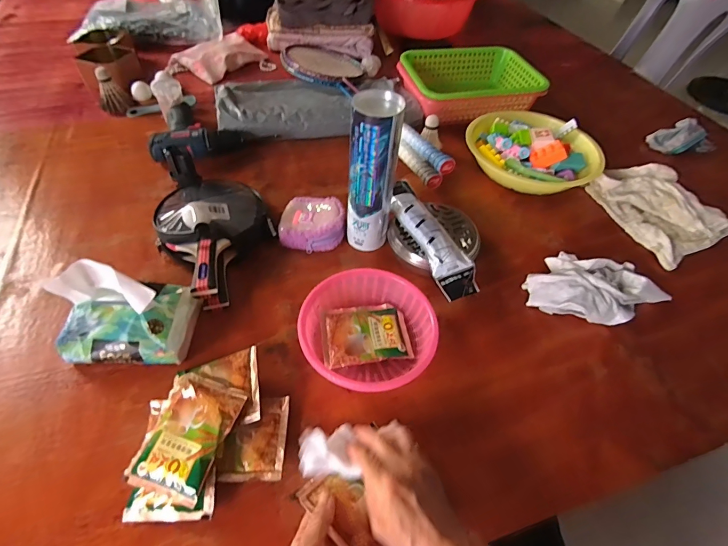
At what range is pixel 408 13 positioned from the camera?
3.621 ft

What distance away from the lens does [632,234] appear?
2.182 feet

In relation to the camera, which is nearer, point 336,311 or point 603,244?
point 336,311

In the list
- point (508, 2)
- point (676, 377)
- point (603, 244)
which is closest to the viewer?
point (676, 377)

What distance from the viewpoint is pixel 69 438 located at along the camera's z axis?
0.422 meters

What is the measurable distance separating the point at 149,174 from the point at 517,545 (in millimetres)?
844

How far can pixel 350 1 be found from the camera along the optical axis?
96.4cm

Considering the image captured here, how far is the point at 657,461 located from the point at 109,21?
57.17 inches

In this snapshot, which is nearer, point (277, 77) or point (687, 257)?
point (687, 257)

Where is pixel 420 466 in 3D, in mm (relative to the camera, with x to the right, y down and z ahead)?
(53, 183, 357)

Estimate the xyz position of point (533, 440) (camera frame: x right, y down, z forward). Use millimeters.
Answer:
(200, 198, 449)

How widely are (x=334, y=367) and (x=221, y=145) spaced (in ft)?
1.662

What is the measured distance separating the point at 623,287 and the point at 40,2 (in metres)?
1.795

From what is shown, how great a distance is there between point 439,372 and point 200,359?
0.993 feet

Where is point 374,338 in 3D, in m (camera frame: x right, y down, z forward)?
(0.013, 0.086, 0.494)

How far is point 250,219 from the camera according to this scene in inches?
23.36

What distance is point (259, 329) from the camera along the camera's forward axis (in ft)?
1.687

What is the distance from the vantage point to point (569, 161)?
733mm

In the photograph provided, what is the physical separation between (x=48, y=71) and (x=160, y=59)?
261mm

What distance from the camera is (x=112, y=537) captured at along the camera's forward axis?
0.364 m

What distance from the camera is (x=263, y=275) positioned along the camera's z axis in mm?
571

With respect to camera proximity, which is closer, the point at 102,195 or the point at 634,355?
the point at 634,355

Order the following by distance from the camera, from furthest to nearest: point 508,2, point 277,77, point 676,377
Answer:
point 508,2 > point 277,77 > point 676,377
